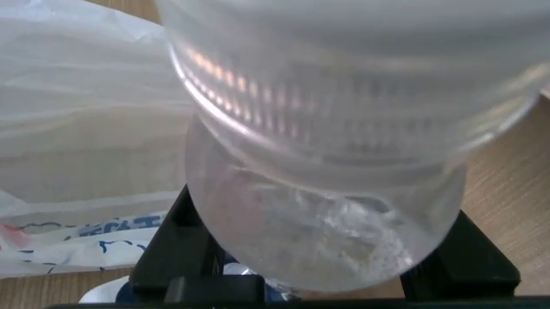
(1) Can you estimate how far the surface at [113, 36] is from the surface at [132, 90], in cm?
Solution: ~7.5 cm
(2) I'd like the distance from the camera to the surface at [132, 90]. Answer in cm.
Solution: About 26.8 cm from the camera.
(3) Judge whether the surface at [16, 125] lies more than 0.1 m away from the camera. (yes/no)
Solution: Yes
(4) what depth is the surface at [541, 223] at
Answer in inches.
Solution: About 11.6 in from the camera.
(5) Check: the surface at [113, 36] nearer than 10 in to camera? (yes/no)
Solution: Yes
